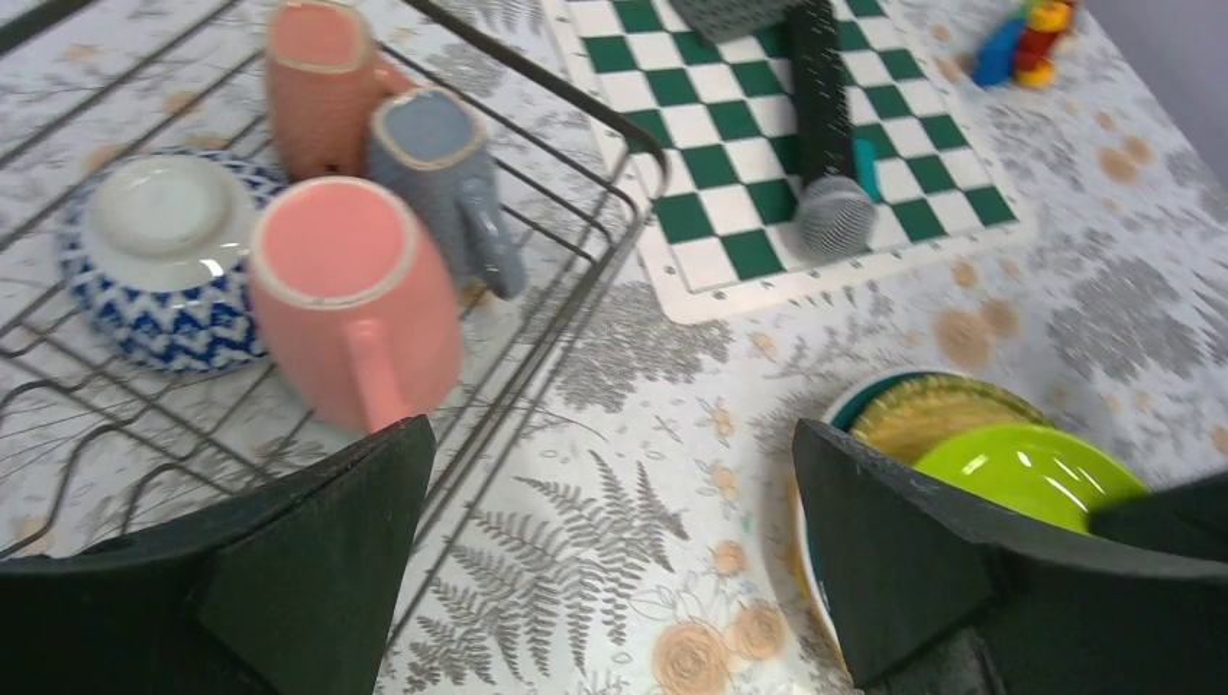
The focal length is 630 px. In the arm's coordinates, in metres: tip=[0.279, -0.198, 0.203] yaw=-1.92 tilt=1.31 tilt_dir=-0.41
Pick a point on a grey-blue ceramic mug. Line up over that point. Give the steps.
Grey-blue ceramic mug: pixel (427, 158)
Spot straight below the gripper: (529, 544)
Offset right in the image ~ -0.063 m
Offset up in the image ~ 0.140 m
Image right, in the arm's axes = (cos(yaw), sin(yaw)) = (cos(-1.92), sin(-1.92)) = (-0.342, -0.940)
Image up, in the arm's axes = (-sin(yaw), cos(yaw)) = (0.940, -0.342)
Move = offset right * image right + offset up * image up = -0.063 * (-0.342, -0.940) + 0.140 * (0.940, -0.342) = (0.153, 0.011) m
New position = tip + move = (0.279, -0.198) + (0.153, 0.011) = (0.432, -0.187) m
Distance to move = sqrt(0.153**2 + 0.011**2) = 0.153 m
Lined up already (within 0.02 m)? 0.153 >= 0.02, so no
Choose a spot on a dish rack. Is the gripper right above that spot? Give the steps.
Dish rack: pixel (155, 442)
Spot straight below the gripper: (529, 544)
Offset right in the image ~ -0.184 m
Offset up in the image ~ 0.041 m
Image right, in the arm's axes = (cos(yaw), sin(yaw)) = (cos(-1.92), sin(-1.92)) = (-0.342, -0.940)
Image up, in the arm's axes = (-sin(yaw), cos(yaw)) = (0.940, -0.342)
Move = offset right * image right + offset up * image up = -0.184 * (-0.342, -0.940) + 0.041 * (0.940, -0.342) = (0.101, 0.159) m
New position = tip + move = (0.279, -0.198) + (0.101, 0.159) = (0.380, -0.039) m
Distance to move = sqrt(0.101**2 + 0.159**2) = 0.188 m
Lined up (within 0.02 m)? 0.188 >= 0.02, so no
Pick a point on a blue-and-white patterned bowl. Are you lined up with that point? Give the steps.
Blue-and-white patterned bowl: pixel (160, 216)
Spot straight below the gripper: (529, 544)
Offset right in the image ~ -0.173 m
Offset up in the image ~ 0.119 m
Image right, in the arm's axes = (cos(yaw), sin(yaw)) = (cos(-1.92), sin(-1.92)) = (-0.342, -0.940)
Image up, in the arm's axes = (-sin(yaw), cos(yaw)) = (0.940, -0.342)
Move = offset right * image right + offset up * image up = -0.173 * (-0.342, -0.940) + 0.119 * (0.940, -0.342) = (0.171, 0.122) m
New position = tip + move = (0.279, -0.198) + (0.171, 0.122) = (0.450, -0.076) m
Distance to move = sqrt(0.171**2 + 0.122**2) = 0.210 m
Lined up (within 0.02 m)? 0.210 >= 0.02, so no
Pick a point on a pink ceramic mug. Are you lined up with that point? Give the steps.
Pink ceramic mug: pixel (351, 285)
Spot straight below the gripper: (529, 544)
Offset right in the image ~ -0.079 m
Offset up in the image ~ 0.068 m
Image right, in the arm's axes = (cos(yaw), sin(yaw)) = (cos(-1.92), sin(-1.92)) = (-0.342, -0.940)
Image up, in the arm's axes = (-sin(yaw), cos(yaw)) = (0.940, -0.342)
Move = offset right * image right + offset up * image up = -0.079 * (-0.342, -0.940) + 0.068 * (0.940, -0.342) = (0.091, 0.051) m
New position = tip + move = (0.279, -0.198) + (0.091, 0.051) = (0.370, -0.147) m
Distance to move = sqrt(0.091**2 + 0.051**2) = 0.104 m
Lined up (within 0.02 m)? 0.104 >= 0.02, so no
